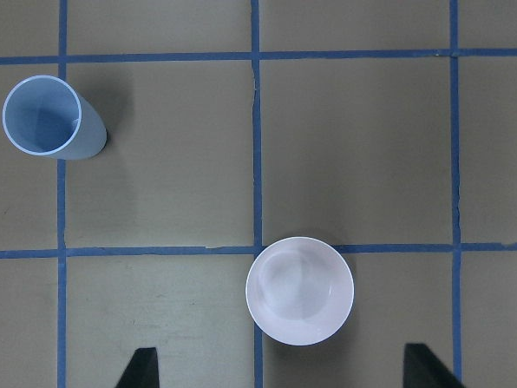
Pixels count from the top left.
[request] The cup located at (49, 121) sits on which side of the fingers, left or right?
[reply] left
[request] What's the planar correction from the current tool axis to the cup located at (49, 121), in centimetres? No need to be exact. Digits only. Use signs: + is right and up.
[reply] [-24, 12]
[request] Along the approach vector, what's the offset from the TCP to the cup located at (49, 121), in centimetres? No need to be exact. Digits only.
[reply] 32
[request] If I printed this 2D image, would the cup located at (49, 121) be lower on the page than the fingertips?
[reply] no
